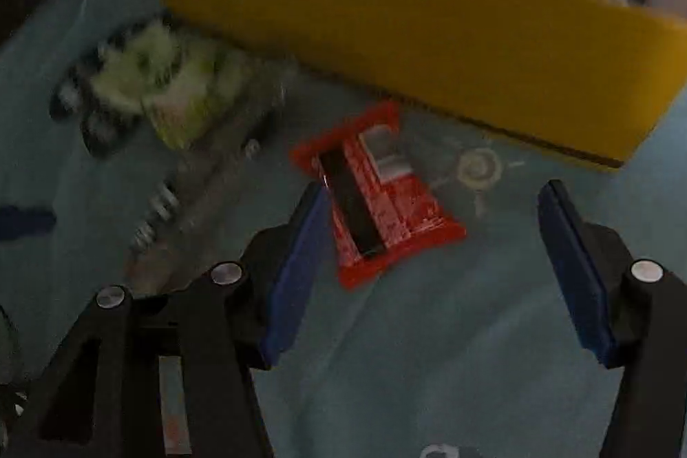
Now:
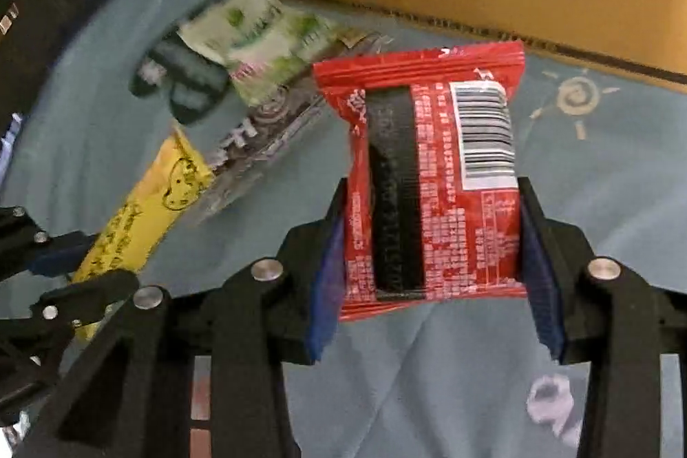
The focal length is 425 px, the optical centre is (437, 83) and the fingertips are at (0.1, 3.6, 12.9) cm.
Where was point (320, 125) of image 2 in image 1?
[235, 189]
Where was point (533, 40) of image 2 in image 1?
[437, 109]
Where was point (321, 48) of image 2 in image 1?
[237, 85]
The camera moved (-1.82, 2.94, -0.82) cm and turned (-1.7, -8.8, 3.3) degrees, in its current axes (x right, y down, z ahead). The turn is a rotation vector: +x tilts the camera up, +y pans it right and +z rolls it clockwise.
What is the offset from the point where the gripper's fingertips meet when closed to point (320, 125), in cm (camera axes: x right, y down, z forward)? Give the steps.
In image 1: (235, 189)
Lens distortion: too large to triangulate
Depth by eye: about 25.3 cm
Right of the camera: about -7.2 cm
Down from the camera: about 2.6 cm
From the fingertips = (right, down, depth) - fingertips = (-7.2, 2.6, 25.3) - (0.1, 3.6, 12.9) = (-7.3, -1.0, 12.4) cm
Would closing now pinch that exact spot? no
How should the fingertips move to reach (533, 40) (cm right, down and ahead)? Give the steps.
In image 1: (437, 109)
Lens distortion: small
With the camera's turn undone = (437, 109) rotated by (1.7, 8.8, -3.3) degrees = (504, 95)
Disparity in y = 95 - 40 = 55 px
Pixels from centre = 95 - 83 = 12 px
Depth = (focal length * move down - pixels from centre * move ahead) / disparity = (425 * 2.94 - 12 * (-0.82)) / 55 = (1249.5 - (-9.84)) / 55 = 1259.34 / 55 = 22.9 cm
Right of the camera = (x - centre x) * depth / focal length = (533 - 437) * 22.9 / 425 = 5.2 cm
Down from the camera = (y - centre y) * depth / focal length = (40 - 83) * 22.9 / 425 = -2.3 cm
From the fingertips = (right, down, depth) - fingertips = (5.2, -2.3, 22.9) - (0.1, 3.6, 12.9) = (5.1, -5.9, 10.0) cm
Would closing now pinch that exact spot? no
